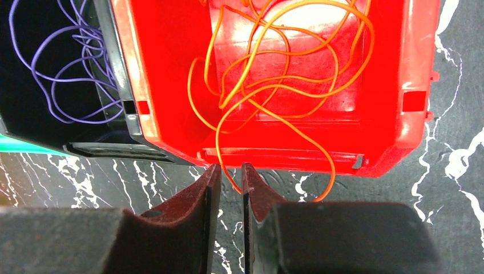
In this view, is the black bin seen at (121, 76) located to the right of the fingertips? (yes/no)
no
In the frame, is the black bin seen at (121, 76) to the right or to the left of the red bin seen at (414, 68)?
left
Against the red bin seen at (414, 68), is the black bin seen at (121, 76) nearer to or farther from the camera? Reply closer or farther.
farther
